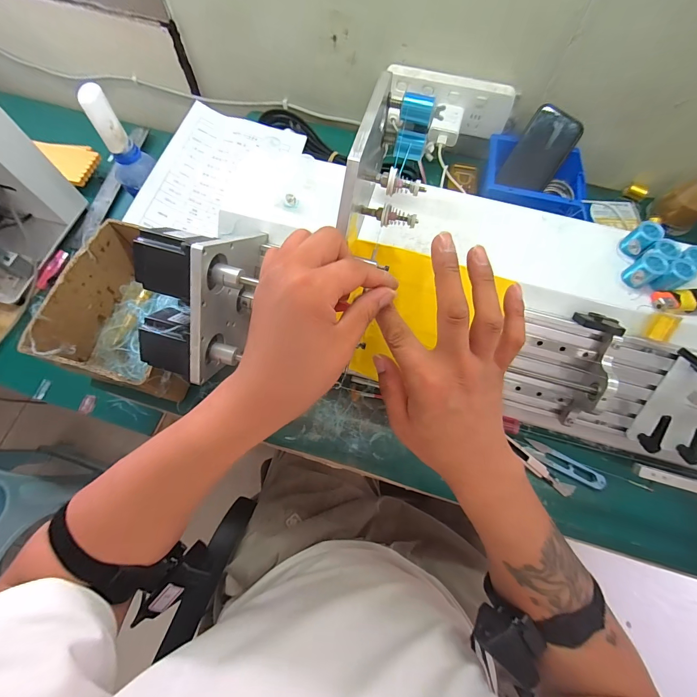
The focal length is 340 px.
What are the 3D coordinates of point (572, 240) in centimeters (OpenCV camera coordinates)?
(26.1, -12.5, 39.0)

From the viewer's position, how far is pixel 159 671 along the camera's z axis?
23.4cm

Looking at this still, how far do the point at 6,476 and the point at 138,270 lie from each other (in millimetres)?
722

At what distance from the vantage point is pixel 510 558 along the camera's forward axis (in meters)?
0.288

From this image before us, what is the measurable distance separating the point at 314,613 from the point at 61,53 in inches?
45.67

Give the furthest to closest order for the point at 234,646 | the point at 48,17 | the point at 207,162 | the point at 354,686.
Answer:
the point at 48,17 → the point at 207,162 → the point at 234,646 → the point at 354,686

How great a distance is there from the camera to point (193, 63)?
63.2cm

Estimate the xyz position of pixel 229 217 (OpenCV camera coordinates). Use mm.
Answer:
(-141, -156, 406)

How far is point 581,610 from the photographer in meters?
0.284

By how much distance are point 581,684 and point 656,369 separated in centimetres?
30.8

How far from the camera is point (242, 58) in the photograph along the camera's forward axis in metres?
0.604

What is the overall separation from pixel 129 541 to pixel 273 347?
200 millimetres

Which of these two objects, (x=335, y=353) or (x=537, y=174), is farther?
(x=537, y=174)

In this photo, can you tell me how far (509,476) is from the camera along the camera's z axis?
0.946ft

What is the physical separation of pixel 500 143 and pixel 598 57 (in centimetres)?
14.3

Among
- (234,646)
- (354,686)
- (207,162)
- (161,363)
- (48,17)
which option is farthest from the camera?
(48,17)

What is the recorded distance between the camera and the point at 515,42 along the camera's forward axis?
0.464m

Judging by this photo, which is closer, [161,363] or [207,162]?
[161,363]

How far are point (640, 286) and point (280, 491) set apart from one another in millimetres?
545

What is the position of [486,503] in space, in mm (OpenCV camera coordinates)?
(117, 131, 281)

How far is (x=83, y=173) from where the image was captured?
653 millimetres

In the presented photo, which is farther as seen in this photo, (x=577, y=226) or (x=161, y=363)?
(x=577, y=226)

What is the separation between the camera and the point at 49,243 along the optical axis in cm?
60.4
